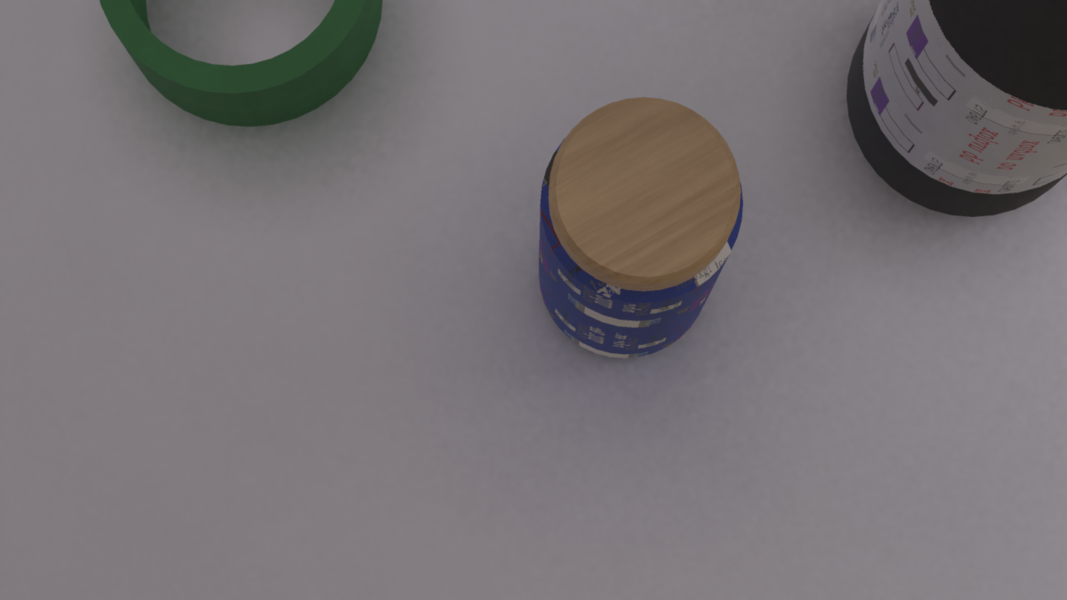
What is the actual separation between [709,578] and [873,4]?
215mm

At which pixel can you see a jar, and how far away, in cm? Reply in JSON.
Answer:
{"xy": [636, 225], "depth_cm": 62.8}

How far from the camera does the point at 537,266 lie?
30.61 inches

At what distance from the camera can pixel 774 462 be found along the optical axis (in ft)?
2.515

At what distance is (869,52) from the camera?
73.3 cm

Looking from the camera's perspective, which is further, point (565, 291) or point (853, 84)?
point (853, 84)

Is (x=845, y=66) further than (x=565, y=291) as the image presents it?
Yes

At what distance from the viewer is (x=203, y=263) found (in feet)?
2.551

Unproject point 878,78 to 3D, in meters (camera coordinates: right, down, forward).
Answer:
(0.114, -0.073, 0.723)

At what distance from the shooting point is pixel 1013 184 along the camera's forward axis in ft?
2.384

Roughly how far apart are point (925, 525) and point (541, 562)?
13.4 centimetres

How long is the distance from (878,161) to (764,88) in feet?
0.163

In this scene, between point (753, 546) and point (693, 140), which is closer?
point (693, 140)

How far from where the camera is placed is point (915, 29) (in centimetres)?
65.6

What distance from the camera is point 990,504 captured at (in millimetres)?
764

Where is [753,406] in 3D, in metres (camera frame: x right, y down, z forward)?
(0.077, 0.037, 0.770)

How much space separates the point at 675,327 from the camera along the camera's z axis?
2.365 feet

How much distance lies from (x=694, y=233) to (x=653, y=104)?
40 millimetres
